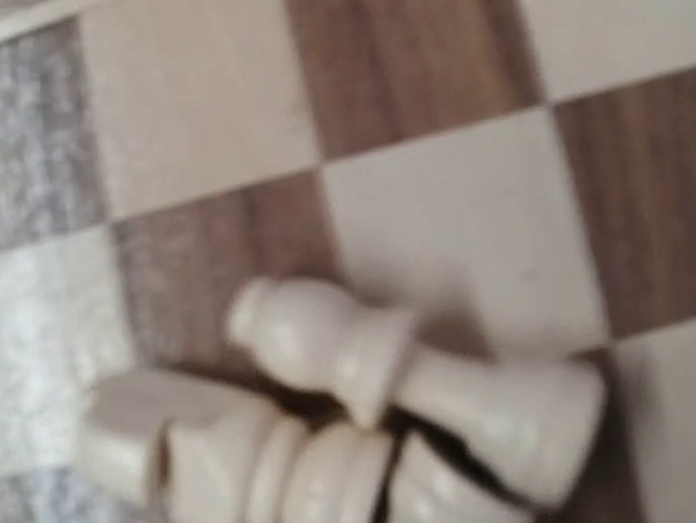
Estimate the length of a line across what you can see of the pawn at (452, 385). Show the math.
Actual span ≈ 4.3 cm
Edge pixels: (241, 292), (590, 446)
Span in the image = sqrt((590 - 241)^2 + (446 - 292)^2) = 381 px
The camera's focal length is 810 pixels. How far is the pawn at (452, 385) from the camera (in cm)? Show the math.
Distance = focal length * actual span / span in the image = 810 * 4.3 / 381 = 9.1 cm
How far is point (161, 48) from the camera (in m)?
0.108
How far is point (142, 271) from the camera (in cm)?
10.6
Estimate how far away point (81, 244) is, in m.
0.107
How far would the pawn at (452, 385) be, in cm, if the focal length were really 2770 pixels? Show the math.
Distance = focal length * actual span / span in the image = 2770 * 4.3 / 381 = 31.3 cm
